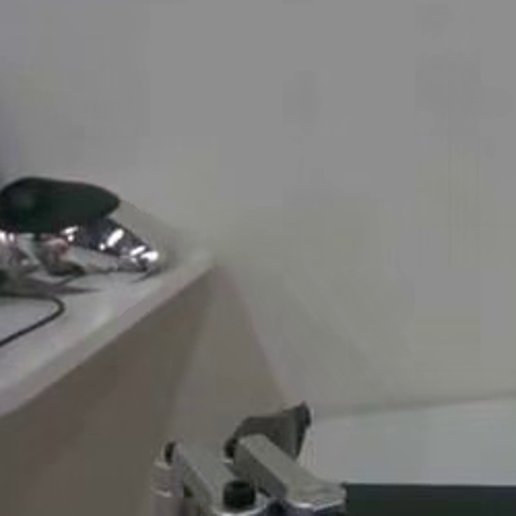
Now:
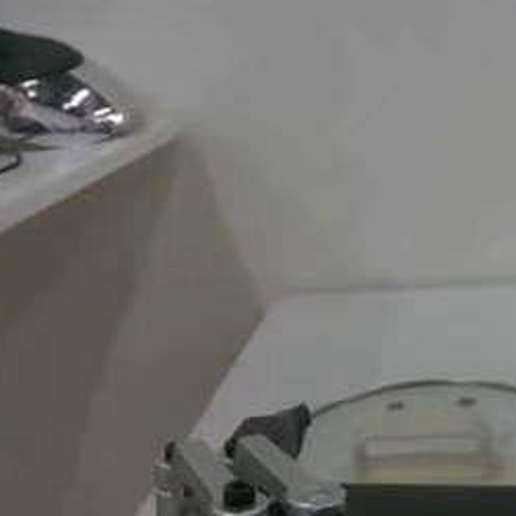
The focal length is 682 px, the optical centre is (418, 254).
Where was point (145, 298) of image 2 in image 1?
[181, 427]
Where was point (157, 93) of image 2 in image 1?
[190, 227]
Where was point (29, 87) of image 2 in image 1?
[70, 233]
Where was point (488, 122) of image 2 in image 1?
[513, 236]
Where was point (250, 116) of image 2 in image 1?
[280, 244]
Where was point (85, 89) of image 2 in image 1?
[121, 230]
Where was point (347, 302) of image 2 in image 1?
[385, 422]
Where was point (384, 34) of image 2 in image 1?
[407, 158]
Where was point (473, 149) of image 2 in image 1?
[500, 262]
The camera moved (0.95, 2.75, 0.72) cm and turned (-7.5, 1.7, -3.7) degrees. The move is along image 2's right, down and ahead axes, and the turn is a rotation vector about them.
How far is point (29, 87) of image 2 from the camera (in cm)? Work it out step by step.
Same point in image 1: (70, 233)
Lens distortion: small
With the camera's turn undone = (70, 233) rotated by (7.5, -1.7, 3.7) degrees = (44, 118)
Parallax in y = 118 − 87 = 31 px
Pixels from centre = 118 − 254 = -136 px
Depth = (focal length × move down − pixels from centre × move ahead) / parallax = (682 × 2.75 − (-136) × 0.72) / 31 = (1875.5 − (-97.92)) / 31 = 1973.42 / 31 = 63.7 cm
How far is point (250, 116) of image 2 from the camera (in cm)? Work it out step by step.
Same point in image 1: (280, 244)
Lens distortion: small
With the camera's turn undone = (280, 244) rotated by (7.5, -1.7, 3.7) degrees = (261, 144)
Parallax in y = 144 − 116 = 28 px
Pixels from centre = 144 − 254 = -110 px
Depth = (focal length × move down − pixels from centre × move ahead) / parallax = (682 × 2.75 − (-110) × 0.72) / 28 = (1875.5 − (-79.2)) / 28 = 1954.7 / 28 = 69.8 cm
